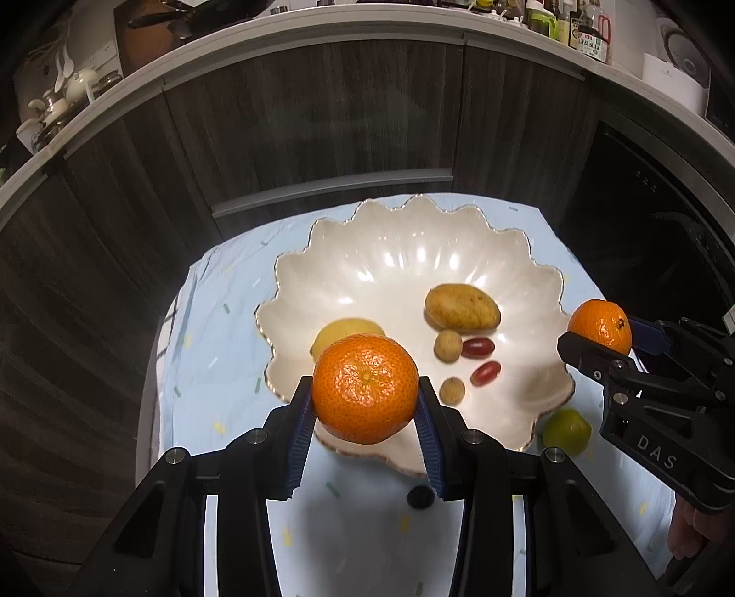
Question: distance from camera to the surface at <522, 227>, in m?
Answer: 0.361 metres.

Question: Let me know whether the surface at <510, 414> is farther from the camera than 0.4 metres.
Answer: No.

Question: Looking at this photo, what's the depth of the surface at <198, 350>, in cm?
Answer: 27.5 centimetres.

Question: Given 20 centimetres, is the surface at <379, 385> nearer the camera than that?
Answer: Yes.

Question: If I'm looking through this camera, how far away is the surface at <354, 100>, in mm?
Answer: 431 millimetres.

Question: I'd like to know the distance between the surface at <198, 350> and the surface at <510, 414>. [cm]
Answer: 31.6 centimetres.

